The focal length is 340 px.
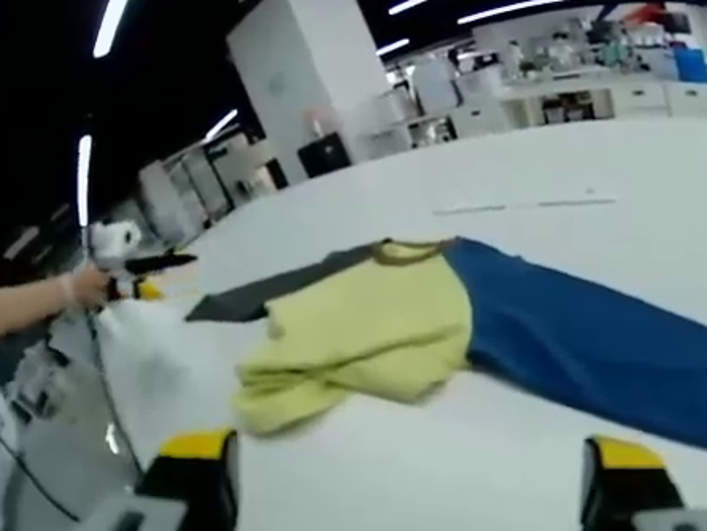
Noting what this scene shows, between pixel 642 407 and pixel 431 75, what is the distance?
8.362 feet

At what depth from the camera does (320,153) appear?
8.835ft

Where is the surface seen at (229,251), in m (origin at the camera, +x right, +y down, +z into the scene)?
(-0.394, -0.045, 1.006)

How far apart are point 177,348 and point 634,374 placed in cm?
65.9

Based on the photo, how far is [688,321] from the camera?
0.160m

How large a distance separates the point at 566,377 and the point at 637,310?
0.096m

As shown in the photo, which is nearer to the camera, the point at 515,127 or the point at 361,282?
the point at 361,282

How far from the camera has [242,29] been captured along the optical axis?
2.622 meters

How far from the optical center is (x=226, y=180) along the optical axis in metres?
6.030

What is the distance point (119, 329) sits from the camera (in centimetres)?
92.5

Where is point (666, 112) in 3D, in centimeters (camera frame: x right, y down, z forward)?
(190.1, -103.4, 122.7)

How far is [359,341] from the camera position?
0.336 meters

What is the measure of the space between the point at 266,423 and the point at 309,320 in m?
0.156

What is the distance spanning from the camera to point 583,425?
0.516 ft

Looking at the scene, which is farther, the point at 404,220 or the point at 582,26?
the point at 582,26

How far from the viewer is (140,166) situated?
4889mm

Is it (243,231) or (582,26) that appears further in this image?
(582,26)

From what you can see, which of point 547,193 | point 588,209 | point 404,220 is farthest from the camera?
point 404,220

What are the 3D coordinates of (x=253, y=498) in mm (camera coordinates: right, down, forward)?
(-91, 189, 219)

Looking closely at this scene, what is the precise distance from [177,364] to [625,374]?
598 mm

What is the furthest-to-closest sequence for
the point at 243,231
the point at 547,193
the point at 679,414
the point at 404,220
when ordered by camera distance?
the point at 243,231 → the point at 404,220 → the point at 547,193 → the point at 679,414

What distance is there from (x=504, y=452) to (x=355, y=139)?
2.893 metres

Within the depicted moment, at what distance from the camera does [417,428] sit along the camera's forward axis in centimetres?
22.2
